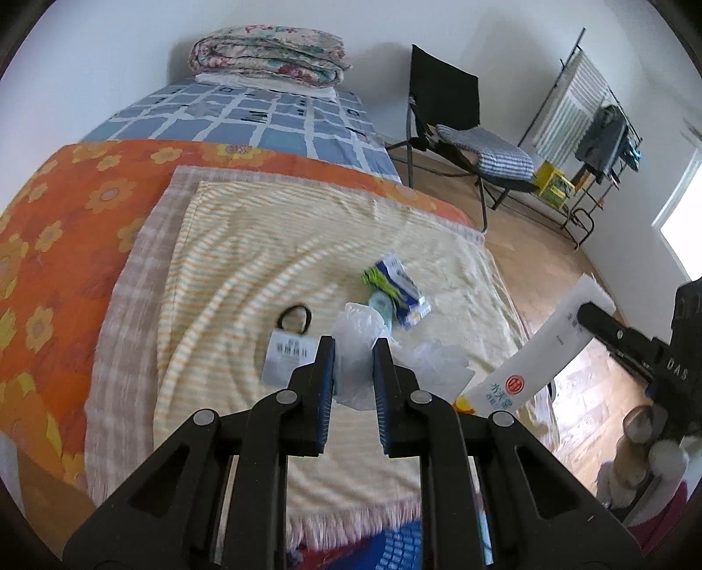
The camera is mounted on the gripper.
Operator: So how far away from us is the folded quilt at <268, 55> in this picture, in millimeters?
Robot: 825 millimeters.
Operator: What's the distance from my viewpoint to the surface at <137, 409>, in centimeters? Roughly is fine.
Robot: 17 centimeters.
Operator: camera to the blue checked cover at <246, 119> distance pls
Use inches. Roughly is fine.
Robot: 26 inches.
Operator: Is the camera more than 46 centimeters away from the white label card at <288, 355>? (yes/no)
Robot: No.
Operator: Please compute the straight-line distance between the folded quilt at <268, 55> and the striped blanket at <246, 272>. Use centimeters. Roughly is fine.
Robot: 111 centimeters.
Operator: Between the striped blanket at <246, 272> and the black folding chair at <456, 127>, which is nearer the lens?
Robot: The striped blanket.
